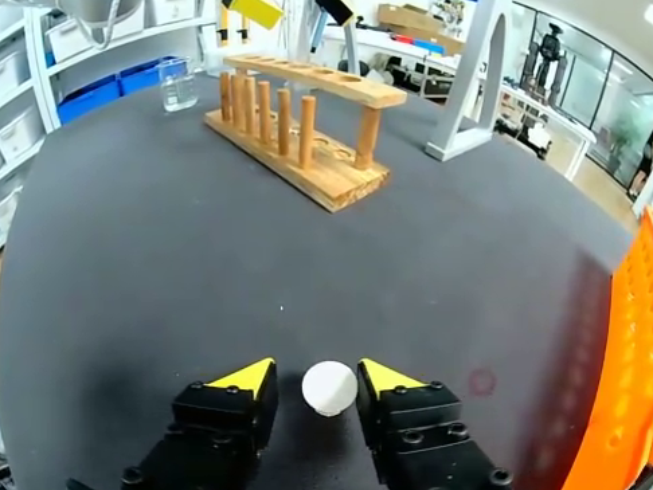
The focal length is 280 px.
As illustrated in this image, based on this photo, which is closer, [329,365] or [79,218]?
[329,365]

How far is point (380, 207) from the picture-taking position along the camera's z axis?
0.720 ft

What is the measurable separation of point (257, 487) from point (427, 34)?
3.521 metres

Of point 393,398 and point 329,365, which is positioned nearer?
point 393,398

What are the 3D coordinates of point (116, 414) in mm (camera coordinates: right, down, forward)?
(-108, 86, 96)

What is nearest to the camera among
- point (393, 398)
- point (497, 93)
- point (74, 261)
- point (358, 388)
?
point (393, 398)

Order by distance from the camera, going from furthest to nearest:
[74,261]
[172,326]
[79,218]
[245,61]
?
[245,61], [79,218], [74,261], [172,326]

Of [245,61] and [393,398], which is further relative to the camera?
[245,61]

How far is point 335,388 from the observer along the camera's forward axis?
0.099 metres

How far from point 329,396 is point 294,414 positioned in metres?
0.029

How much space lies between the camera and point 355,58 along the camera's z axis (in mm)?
459

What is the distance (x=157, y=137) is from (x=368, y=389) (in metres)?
0.371

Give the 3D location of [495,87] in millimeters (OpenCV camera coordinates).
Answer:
(228, -216, 291)

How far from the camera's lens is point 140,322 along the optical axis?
13.5 cm

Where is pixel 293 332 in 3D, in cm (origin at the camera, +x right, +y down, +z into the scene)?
(-1.7, 4.5, 14.2)

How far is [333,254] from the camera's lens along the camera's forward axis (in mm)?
182

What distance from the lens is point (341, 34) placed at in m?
1.899

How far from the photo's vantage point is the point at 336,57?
251.9cm

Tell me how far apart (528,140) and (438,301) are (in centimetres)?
320.4

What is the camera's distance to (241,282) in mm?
162

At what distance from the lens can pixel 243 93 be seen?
25.9 cm

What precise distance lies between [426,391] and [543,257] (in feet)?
0.671

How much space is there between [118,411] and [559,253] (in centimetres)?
35.5
